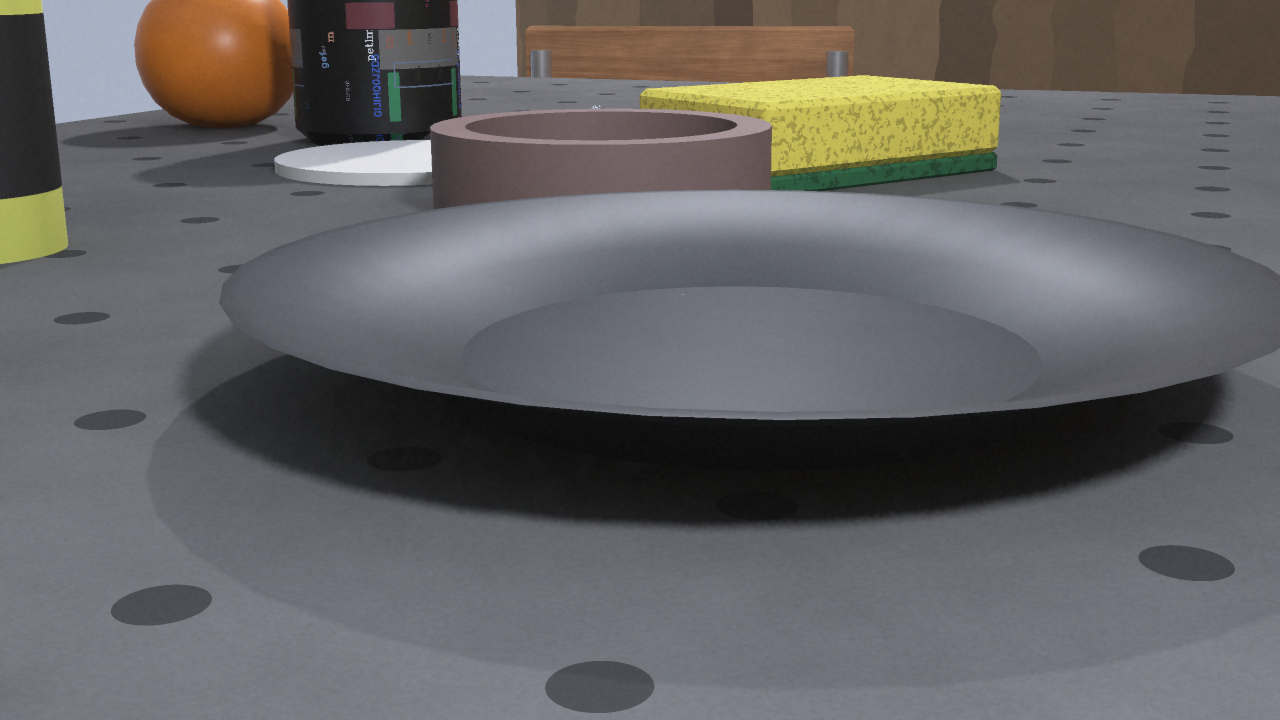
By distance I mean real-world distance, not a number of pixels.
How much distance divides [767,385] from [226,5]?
1.436ft

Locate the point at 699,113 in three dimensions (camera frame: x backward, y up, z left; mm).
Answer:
(-434, 74, -18)

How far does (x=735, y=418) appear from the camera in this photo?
0.161 metres

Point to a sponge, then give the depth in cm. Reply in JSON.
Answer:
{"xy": [857, 126], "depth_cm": 44.5}

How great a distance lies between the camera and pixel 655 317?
267 millimetres

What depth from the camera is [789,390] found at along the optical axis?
221 mm

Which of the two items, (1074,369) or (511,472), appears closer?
(511,472)

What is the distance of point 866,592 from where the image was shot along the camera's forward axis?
15.9 cm

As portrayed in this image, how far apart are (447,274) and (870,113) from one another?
0.212 m

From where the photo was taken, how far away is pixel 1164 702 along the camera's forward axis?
0.135 m

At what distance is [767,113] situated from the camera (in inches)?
16.71

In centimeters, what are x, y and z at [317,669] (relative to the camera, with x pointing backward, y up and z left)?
(-14.2, -3.0, 3.2)

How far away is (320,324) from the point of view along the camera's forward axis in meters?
0.222

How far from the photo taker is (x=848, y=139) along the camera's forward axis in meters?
0.444

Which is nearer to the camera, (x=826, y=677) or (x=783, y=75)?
(x=826, y=677)

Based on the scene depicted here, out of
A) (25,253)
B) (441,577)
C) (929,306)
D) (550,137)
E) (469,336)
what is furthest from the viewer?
(550,137)

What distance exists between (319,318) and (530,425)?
4.6cm

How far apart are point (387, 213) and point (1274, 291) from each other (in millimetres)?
251
